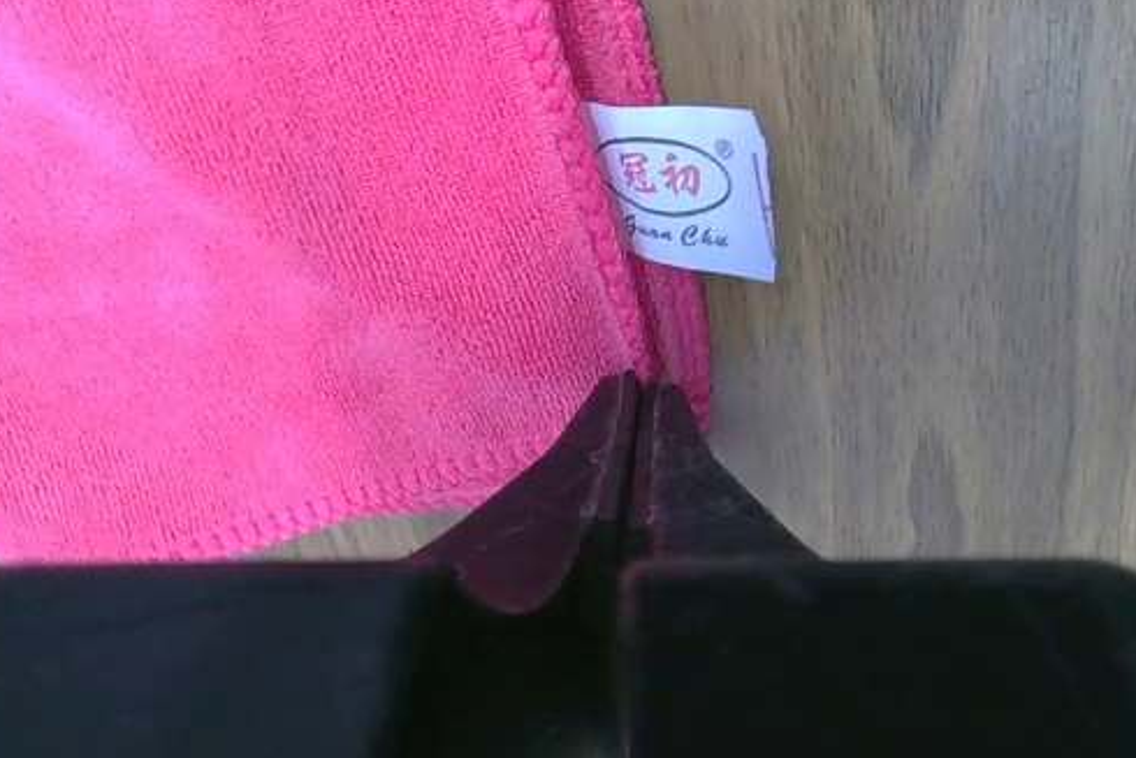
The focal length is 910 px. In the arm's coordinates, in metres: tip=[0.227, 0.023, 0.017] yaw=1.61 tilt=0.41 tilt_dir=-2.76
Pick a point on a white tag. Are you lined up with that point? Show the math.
White tag: pixel (685, 191)
Spot straight below the gripper: (645, 386)
Error right in the picture ≈ 0.007 m
Error up in the picture ≈ 0.036 m
Picture right, in the arm's axes = (cos(yaw), sin(yaw)) = (cos(1.61), sin(1.61)) = (-0.039, 0.999)
Picture up, in the arm's axes = (-sin(yaw), cos(yaw)) = (-0.999, -0.039)
Move = error right × picture right + error up × picture up = 0.007 × (-0.039, 0.999) + 0.036 × (-0.999, -0.039) = (-0.036, 0.006) m
New position = tip + move = (0.227, 0.023) + (-0.036, 0.006) = (0.191, 0.029) m
Length of the move = √((-0.036)² + 0.006²) = 0.036 m
Lined up (within 0.02 m)? 0.036 ≥ 0.02, so no
